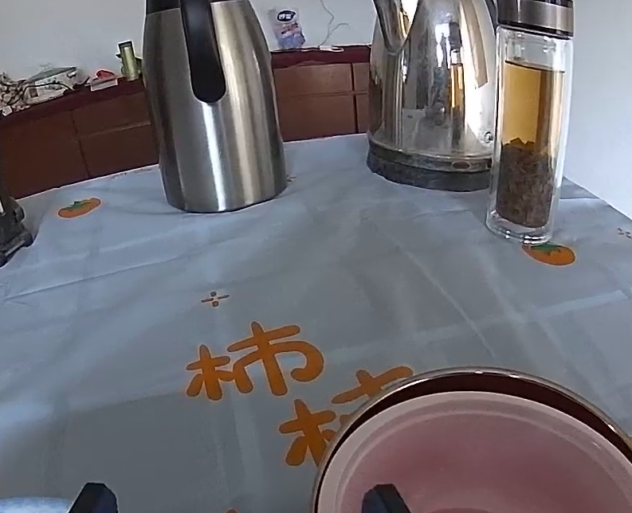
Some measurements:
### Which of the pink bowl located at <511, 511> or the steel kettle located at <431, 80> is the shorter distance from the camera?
The pink bowl is nearer the lens.

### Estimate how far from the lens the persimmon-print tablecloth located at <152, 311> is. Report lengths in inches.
13.1 inches from the camera.

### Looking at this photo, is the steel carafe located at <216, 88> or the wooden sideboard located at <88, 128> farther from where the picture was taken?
I'd go with the wooden sideboard.

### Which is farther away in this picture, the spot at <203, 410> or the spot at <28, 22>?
The spot at <28, 22>.

